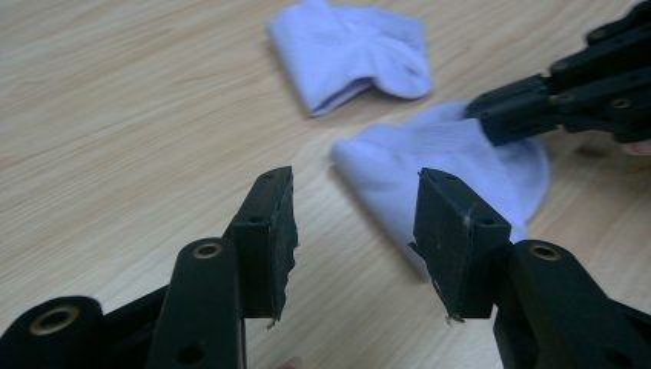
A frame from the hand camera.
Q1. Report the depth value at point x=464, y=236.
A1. Maybe 7.1 cm.

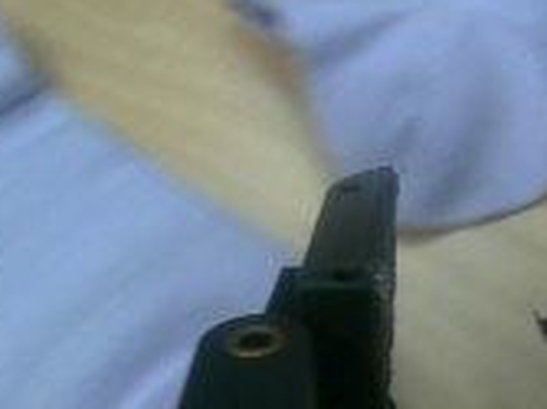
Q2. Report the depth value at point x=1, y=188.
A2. Maybe 17.5 cm.

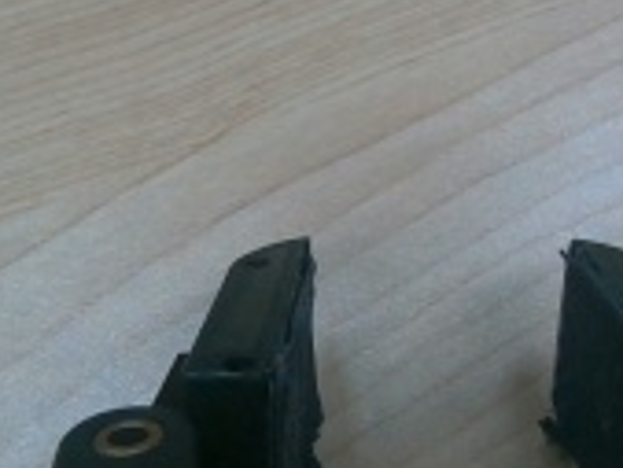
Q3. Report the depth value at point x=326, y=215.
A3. Maybe 12.5 cm.

